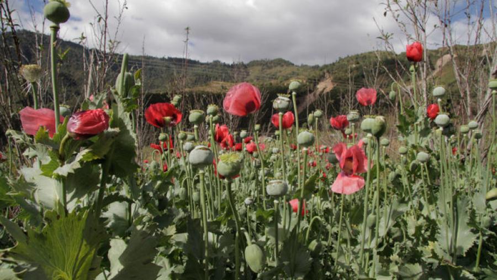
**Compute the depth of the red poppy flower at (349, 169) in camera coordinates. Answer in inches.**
It's roughly 35.7 in from the lens.

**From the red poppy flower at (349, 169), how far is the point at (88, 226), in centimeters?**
Roughly 56.5 cm in a straight line.

